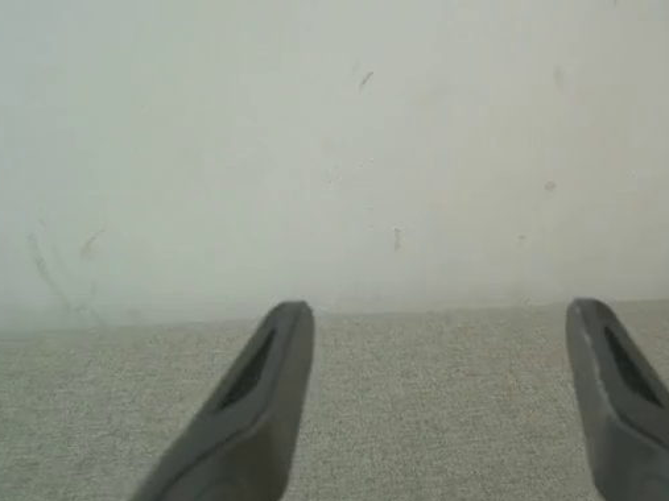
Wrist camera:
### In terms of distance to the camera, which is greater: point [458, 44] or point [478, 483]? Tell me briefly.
Point [458, 44] is the farther one.

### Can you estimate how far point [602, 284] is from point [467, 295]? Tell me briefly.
Roughly 12.6 centimetres.

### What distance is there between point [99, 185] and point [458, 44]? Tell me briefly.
It comes to 27.0 centimetres.

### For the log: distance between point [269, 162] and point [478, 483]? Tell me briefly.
approx 29.4 centimetres

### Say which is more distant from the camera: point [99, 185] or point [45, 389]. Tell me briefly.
Point [99, 185] is more distant.

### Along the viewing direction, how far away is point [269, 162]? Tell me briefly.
Estimated at 49.4 centimetres.

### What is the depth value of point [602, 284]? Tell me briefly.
I'd say 56.3 centimetres.

